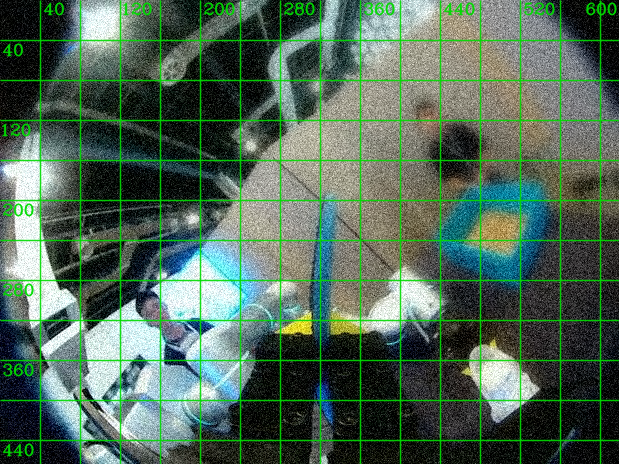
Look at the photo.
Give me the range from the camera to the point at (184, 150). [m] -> 4.16 m
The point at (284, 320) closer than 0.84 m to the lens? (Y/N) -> Y
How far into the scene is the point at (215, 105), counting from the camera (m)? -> 3.69 m
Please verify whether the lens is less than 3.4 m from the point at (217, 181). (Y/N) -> N
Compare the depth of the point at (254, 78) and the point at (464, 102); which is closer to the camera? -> the point at (464, 102)
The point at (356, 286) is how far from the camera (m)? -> 1.88 m
